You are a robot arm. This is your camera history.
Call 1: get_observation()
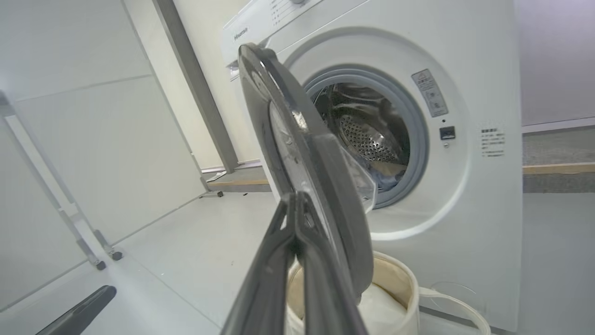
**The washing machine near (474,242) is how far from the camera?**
16.6 inches

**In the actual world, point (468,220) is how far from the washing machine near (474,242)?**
1.9 inches

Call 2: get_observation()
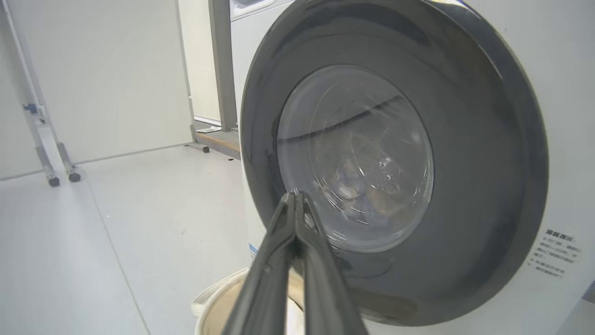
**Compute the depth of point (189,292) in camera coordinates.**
27.8 inches

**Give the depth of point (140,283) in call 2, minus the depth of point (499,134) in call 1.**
15.8 inches

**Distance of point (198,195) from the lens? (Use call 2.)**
51.4 inches

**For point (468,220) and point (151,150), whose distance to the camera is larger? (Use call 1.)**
point (151,150)

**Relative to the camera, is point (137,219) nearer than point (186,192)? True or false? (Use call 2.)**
true

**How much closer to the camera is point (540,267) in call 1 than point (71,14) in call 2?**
30.8 inches

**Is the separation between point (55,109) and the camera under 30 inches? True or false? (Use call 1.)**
false

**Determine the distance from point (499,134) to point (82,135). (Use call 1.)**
89.4 inches

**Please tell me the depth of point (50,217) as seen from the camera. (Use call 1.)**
56.0 inches

